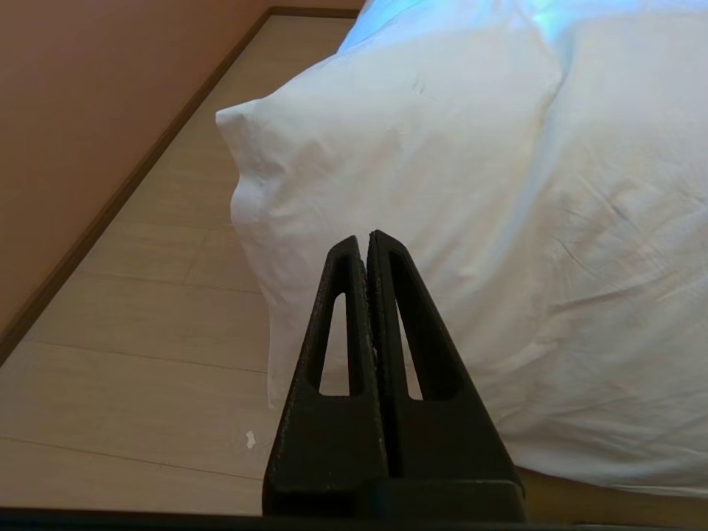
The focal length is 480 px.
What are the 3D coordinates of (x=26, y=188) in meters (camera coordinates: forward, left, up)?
(0.900, 0.646, 0.152)

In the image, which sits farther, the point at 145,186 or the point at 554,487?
the point at 145,186

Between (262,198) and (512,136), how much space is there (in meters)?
0.245

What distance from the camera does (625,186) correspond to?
1.409 ft

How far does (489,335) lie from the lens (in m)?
0.484

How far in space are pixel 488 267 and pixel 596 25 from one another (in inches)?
11.03

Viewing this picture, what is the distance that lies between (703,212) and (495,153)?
0.180 m

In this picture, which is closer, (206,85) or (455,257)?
(455,257)

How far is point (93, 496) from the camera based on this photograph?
70.8cm

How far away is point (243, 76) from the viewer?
6.210 feet

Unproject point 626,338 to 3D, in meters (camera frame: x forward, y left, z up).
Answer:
(0.463, -0.254, -0.069)

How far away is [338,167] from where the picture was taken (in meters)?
0.452

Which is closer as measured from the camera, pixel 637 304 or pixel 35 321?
pixel 637 304

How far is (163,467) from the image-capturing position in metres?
0.746

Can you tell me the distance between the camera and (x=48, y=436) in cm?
77.1

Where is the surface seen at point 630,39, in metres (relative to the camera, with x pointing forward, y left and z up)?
(0.485, -0.268, 0.220)

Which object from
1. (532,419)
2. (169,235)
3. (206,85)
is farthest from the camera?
(206,85)

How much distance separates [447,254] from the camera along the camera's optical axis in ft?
1.493

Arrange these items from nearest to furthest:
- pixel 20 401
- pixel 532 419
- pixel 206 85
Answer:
pixel 532 419 → pixel 20 401 → pixel 206 85

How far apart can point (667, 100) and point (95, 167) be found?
112.4 centimetres

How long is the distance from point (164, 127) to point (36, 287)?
2.208 ft

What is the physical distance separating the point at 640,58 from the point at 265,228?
39.6 cm

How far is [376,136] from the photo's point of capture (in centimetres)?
44.4
